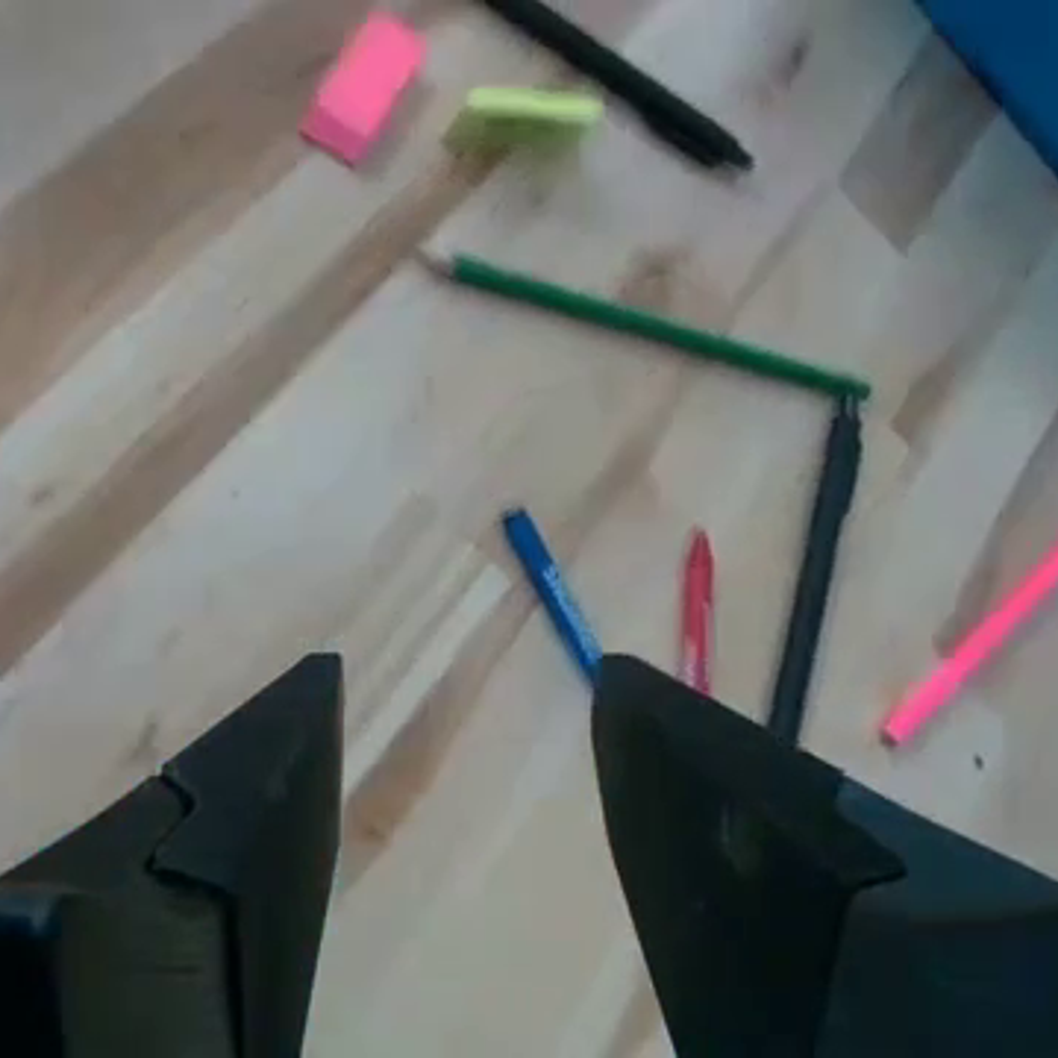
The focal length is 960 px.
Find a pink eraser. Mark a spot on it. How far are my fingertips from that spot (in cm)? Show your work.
Where the fingertips would meet: pixel (485, 703), depth ≈ 11.0 cm
Pink eraser: pixel (374, 72), depth ≈ 29.8 cm
Forward = object depth - fingertip depth = 29.8 - 11.0 = 18.8 cm
Right of the fingertips ≈ -1.7 cm
Down from the fingertips ≈ -16.5 cm
Straight-line distance = √(forward² + right² + down²) = √(18.8² + (-1.7)² + (-16.5)²) = 25.1 cm
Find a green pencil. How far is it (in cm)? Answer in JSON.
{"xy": [465, 268], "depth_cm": 29.8}
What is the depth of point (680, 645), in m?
0.301
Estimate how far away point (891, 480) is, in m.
0.341
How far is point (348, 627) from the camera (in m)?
0.269
